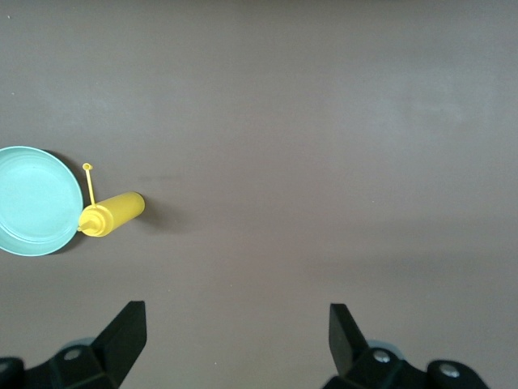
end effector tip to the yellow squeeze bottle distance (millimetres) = 347
